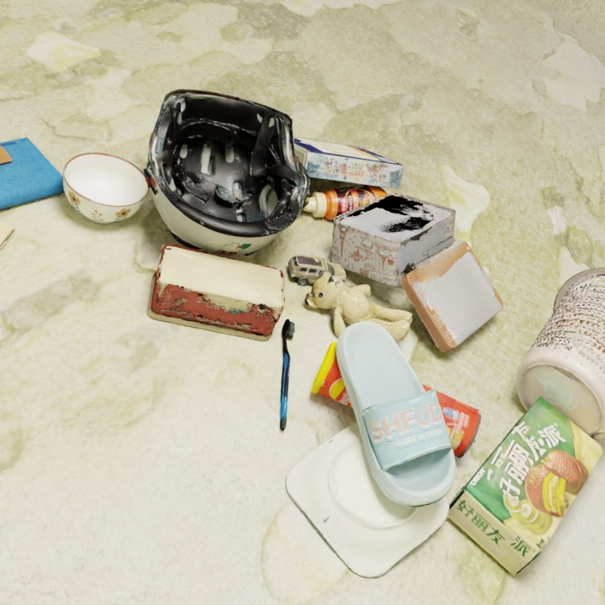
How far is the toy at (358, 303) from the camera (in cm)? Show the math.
Edge pixels: (314, 282), (402, 340)
True size parallel to the image plane ≈ 15.2 cm
Size in the image = √((402 - 314)² + (340 - 282)²) = 105 px
Focal length ≈ 770 px
Depth = focal length × true size / size in the image = 770 × 15.2 / 105 = 111.5 cm
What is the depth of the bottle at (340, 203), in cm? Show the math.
Edge pixels: (303, 208), (388, 194)
True size parallel to the image plane ≈ 14.4 cm
Size in the image = √((388 - 303)² + (208 - 194)²) = 86 px
Depth = focal length × true size / size in the image = 770 × 14.4 / 86 = 128.9 cm
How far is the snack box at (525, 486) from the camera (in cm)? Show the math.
Edge pixels: (579, 427), (480, 547)
True size parallel to the image plane ≈ 20.0 cm
Size in the image = √((579 - 480)² + (547 - 427)²) = 156 px
Depth = focal length × true size / size in the image = 770 × 20.0 / 156 = 98.7 cm
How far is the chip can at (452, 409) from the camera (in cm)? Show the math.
Edge pixels: (320, 366), (475, 436)
True size parallel to the image plane ≈ 22.1 cm
Size in the image = √((475 - 320)² + (436 - 366)²) = 170 px
Depth = focal length × true size / size in the image = 770 × 22.1 / 170 = 100.1 cm
